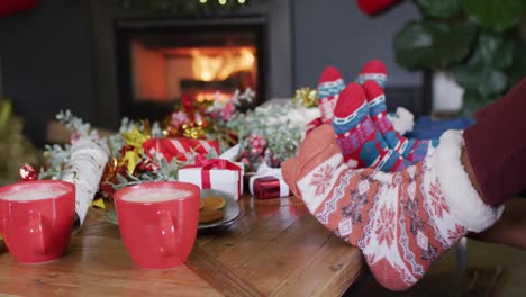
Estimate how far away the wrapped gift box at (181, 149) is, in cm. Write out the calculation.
Opposite edges: (142, 148), (220, 150)
True size ~ 13.2 cm
Size in pixels = sqrt((220 - 142)**2 + (150 - 148)**2) = 78 px
Focal length ~ 680 px
Distance from the camera = focal length * true size / size in pixels = 680 * 13.2 / 78 = 115.1 cm
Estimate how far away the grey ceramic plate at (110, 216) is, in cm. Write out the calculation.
Opposite edges: (106, 221), (238, 202)
True size ~ 17.9 cm
Size in pixels = sqrt((238 - 106)**2 + (221 - 202)**2) = 133 px
Distance from the camera = focal length * true size / size in pixels = 680 * 17.9 / 133 = 91.5 cm
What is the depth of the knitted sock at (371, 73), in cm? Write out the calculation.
Opposite edges: (356, 78), (387, 78)
True size ~ 6.7 cm
Size in pixels = 387 - 356 = 31 px
Distance from the camera = focal length * true size / size in pixels = 680 * 6.7 / 31 = 147.0 cm
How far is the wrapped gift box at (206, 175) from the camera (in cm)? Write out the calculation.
Opposite edges: (179, 169), (243, 189)
True size ~ 10.3 cm
Size in pixels = sqrt((243 - 179)**2 + (189 - 169)**2) = 67 px
Distance from the camera = focal length * true size / size in pixels = 680 * 10.3 / 67 = 104.5 cm
